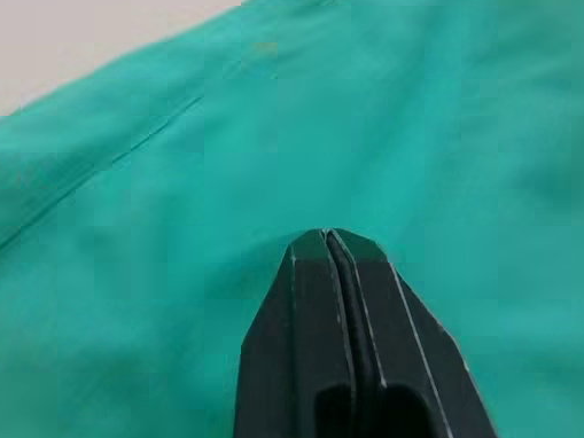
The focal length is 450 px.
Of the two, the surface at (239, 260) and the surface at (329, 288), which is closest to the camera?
The surface at (329, 288).
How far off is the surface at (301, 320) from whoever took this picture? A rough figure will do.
Roughly 64 millimeters.
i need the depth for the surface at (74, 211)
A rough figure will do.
Roughly 100 millimeters.
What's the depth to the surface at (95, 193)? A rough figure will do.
Roughly 103 millimeters.
